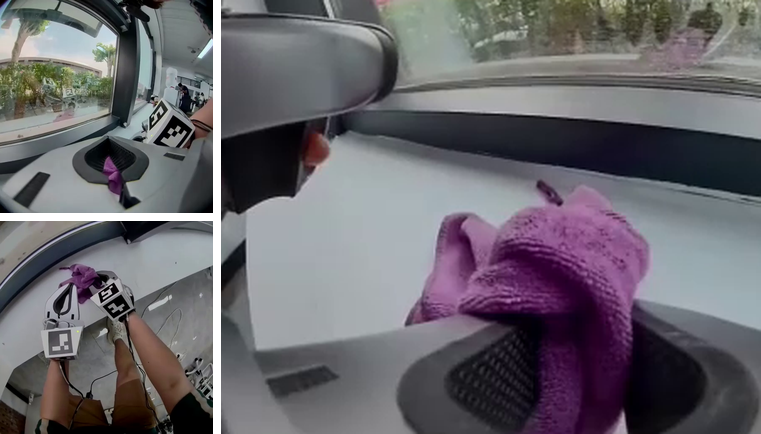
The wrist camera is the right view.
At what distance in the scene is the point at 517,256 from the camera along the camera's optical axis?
88mm

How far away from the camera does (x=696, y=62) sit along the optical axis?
0.438 feet

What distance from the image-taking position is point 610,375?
0.078 meters

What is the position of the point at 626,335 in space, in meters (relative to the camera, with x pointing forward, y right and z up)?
(0.074, 0.041, -0.040)

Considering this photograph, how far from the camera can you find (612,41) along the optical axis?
0.569 ft

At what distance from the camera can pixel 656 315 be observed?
0.072m

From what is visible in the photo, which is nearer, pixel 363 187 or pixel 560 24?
pixel 560 24

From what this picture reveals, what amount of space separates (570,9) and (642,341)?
0.836 feet

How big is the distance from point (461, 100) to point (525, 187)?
0.133m

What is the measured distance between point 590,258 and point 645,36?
0.200 meters

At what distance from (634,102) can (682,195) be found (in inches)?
3.05

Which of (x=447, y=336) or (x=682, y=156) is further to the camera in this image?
(x=682, y=156)

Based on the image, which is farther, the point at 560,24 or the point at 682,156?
the point at 560,24

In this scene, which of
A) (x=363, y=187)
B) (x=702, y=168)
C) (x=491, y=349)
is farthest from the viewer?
(x=363, y=187)

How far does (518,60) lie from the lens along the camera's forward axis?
0.843 ft

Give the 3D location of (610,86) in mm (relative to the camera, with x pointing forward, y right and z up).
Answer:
(177, 93, 107)

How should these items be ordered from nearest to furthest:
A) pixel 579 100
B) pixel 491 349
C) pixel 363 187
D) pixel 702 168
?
pixel 491 349, pixel 702 168, pixel 579 100, pixel 363 187

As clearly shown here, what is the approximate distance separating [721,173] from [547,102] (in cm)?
14.6

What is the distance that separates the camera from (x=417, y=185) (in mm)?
289

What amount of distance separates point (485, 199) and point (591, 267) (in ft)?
0.519

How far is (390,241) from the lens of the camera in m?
0.244

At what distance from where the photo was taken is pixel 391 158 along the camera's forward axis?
1.220 ft

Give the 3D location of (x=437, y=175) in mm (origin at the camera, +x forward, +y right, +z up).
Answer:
(287, -58, 43)
